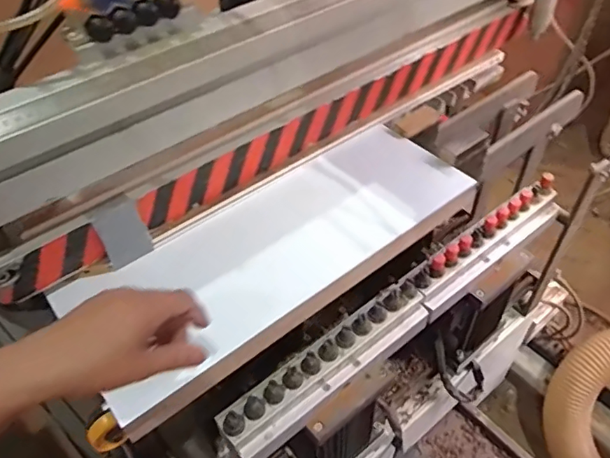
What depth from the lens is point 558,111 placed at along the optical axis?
2.853 feet

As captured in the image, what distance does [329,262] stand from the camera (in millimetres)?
607

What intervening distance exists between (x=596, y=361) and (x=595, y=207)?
3.163ft

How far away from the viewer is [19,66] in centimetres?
62.8

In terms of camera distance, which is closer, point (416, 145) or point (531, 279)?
point (416, 145)

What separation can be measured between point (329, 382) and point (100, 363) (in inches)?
16.61

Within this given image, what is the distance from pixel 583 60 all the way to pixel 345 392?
1556mm

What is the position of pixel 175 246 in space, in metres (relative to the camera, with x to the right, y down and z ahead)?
(-0.160, 0.021, 0.633)

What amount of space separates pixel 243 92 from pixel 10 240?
30.5 cm

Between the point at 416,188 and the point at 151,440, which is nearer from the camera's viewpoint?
the point at 416,188

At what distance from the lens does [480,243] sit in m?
0.84

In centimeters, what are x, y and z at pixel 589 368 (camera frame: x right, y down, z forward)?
(69.2, 33.8, 124.5)

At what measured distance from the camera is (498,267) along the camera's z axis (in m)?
0.88

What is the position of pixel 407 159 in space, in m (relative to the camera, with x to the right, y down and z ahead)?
(0.145, -0.099, 0.726)

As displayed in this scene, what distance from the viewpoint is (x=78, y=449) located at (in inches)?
51.01

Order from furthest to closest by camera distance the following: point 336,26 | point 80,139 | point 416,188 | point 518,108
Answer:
point 518,108 > point 416,188 > point 336,26 > point 80,139

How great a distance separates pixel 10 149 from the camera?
470mm

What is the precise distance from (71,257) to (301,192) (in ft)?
0.96

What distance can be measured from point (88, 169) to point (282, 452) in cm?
61.0

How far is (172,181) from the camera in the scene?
0.61 m

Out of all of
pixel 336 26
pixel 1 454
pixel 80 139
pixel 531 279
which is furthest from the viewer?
pixel 1 454

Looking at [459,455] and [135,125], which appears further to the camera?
[459,455]

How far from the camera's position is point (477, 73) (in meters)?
0.90
